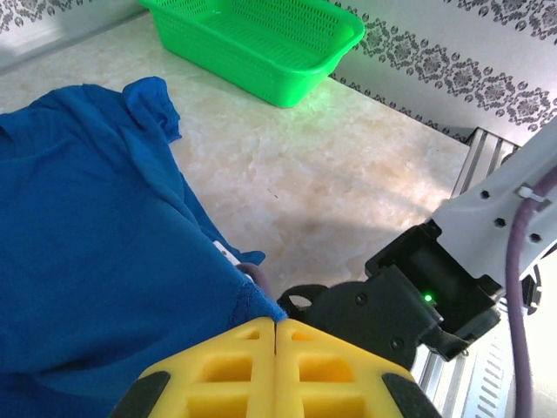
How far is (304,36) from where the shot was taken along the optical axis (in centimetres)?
70.5

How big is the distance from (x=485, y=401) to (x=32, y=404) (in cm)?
44.5

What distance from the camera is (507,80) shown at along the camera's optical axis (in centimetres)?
57.8

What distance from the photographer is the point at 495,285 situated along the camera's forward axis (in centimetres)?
20.9

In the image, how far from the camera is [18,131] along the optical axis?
0.47 meters

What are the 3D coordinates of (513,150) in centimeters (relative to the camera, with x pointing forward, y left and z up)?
(62.9, -44.7, 11.5)

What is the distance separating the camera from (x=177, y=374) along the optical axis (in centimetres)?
6.3

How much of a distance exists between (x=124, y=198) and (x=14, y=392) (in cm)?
22.6

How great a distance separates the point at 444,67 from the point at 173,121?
0.49 m

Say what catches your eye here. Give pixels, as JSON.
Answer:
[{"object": "green mesh basket", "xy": [261, 43]}, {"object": "small white label", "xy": [224, 252]}]

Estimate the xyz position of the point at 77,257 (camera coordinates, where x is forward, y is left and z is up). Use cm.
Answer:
(38.3, 22.1, -5.1)

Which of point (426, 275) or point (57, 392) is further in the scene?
point (57, 392)

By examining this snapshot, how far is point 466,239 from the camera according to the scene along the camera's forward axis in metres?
0.21

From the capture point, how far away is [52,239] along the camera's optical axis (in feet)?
1.28

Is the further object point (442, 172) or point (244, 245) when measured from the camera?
point (442, 172)

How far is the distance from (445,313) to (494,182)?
9.1 cm

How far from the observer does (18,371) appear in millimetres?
303

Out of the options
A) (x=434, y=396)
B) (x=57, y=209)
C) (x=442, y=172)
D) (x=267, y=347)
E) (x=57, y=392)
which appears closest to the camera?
(x=267, y=347)
